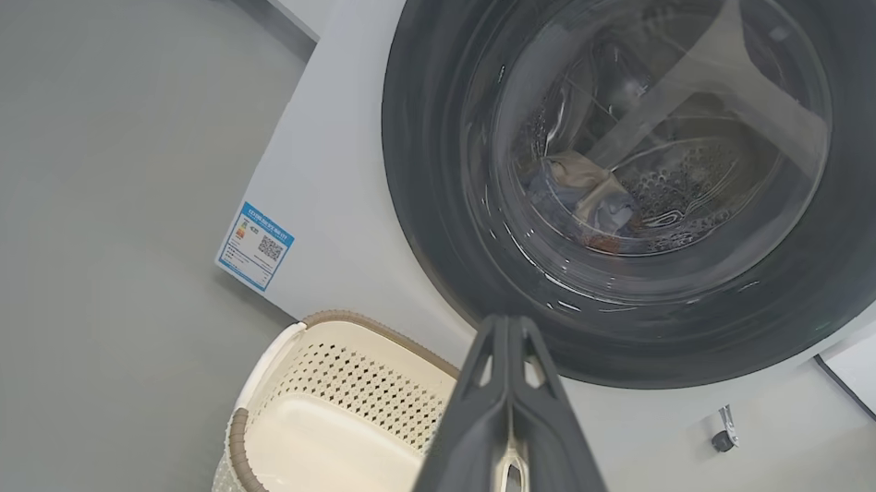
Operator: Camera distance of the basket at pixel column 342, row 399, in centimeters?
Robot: 50.2 cm, roughly.
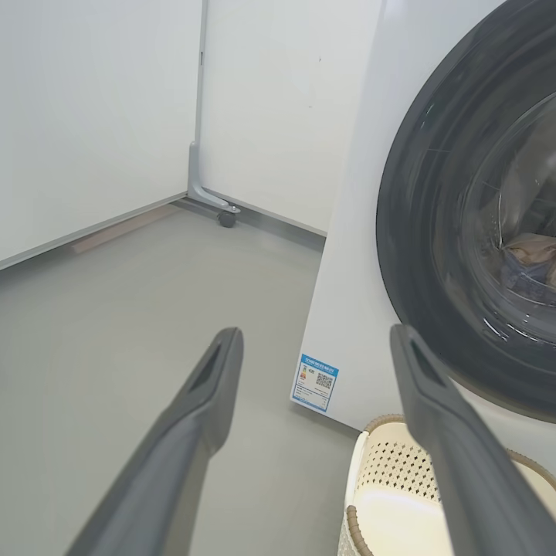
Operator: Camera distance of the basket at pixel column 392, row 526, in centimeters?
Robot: 49.9 cm, roughly.
